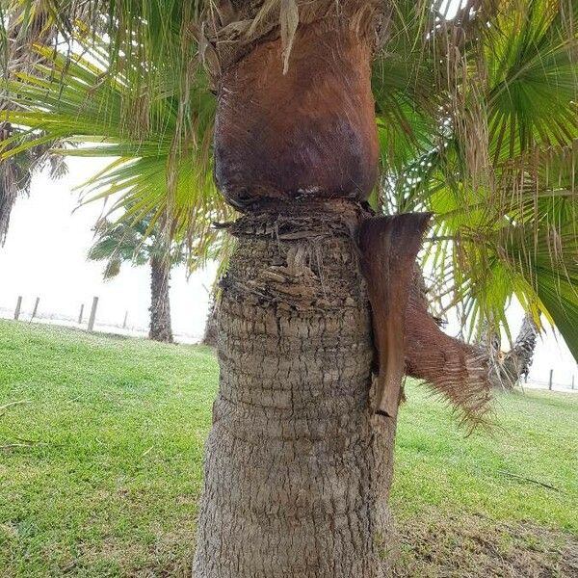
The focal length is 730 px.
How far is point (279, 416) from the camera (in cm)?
149.4
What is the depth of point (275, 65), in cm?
149.6
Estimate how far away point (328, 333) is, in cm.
149.9
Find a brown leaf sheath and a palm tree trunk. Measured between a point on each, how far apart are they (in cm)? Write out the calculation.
Brown leaf sheath: at (390, 294), depth ~ 150.2 cm
Palm tree trunk: at (295, 408), depth ~ 148.9 cm
Difference across the image ~ 30.4 cm
Depth difference = 150.2 - 148.9 = 1.3 cm
Distance = sqrt(difference across the image**2 + depth difference**2) = sqrt(30.4**2 + 1.3**2) = 30.4 cm
